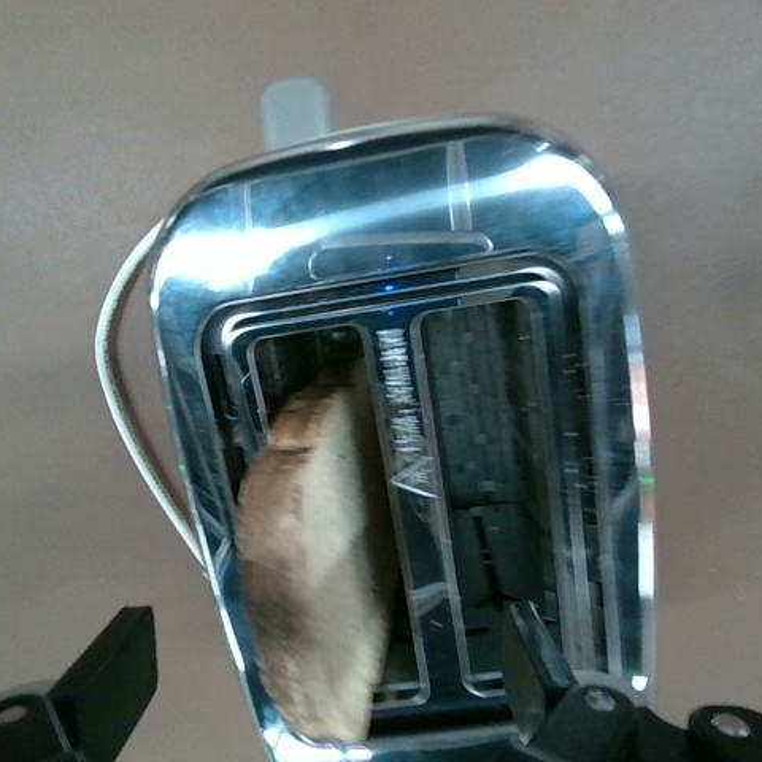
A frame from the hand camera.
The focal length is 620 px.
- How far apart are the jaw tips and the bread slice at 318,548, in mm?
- 20 mm.
